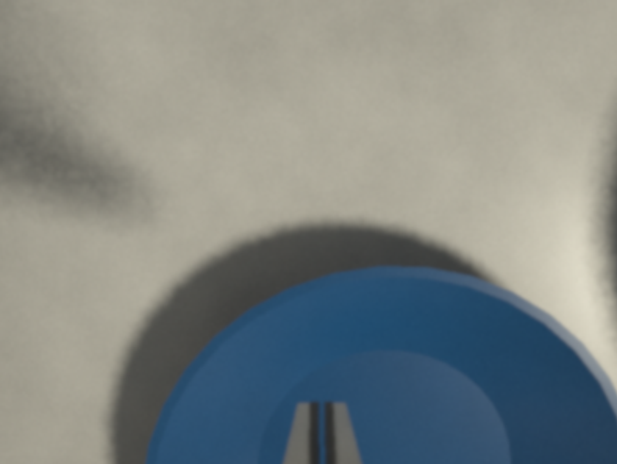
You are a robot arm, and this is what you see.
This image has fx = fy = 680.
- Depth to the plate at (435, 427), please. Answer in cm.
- 21.6 cm
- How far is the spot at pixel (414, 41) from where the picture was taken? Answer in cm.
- 19.5 cm
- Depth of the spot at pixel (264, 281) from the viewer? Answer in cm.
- 21.0 cm
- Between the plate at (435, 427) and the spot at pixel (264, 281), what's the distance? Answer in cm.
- 7.1 cm
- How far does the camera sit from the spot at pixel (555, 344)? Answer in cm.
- 19.1 cm
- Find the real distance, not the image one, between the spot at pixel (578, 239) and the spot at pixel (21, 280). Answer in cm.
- 17.1 cm
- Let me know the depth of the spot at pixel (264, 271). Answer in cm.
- 21.0 cm
